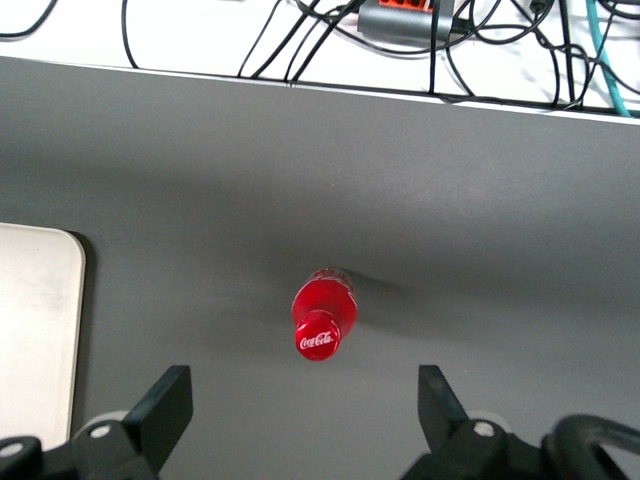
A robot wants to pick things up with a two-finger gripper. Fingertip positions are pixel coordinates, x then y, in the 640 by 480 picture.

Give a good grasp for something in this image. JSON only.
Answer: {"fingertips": [[286, 307], [359, 326]]}

